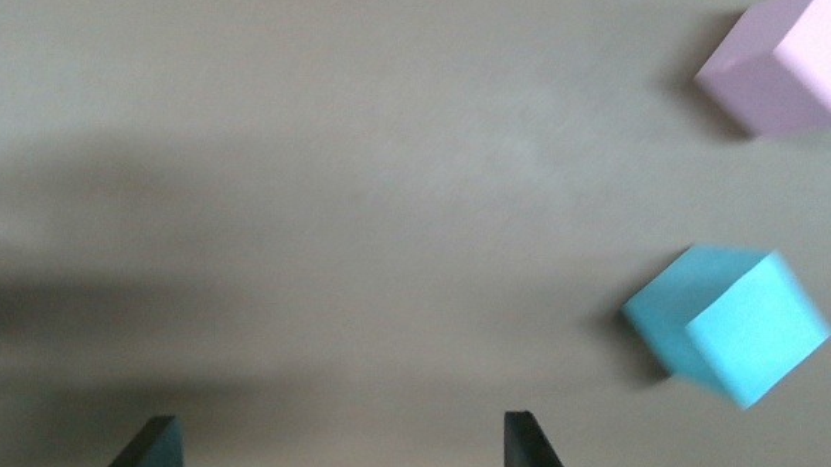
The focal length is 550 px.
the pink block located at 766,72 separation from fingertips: 29.6 cm
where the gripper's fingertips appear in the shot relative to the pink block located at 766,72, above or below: below
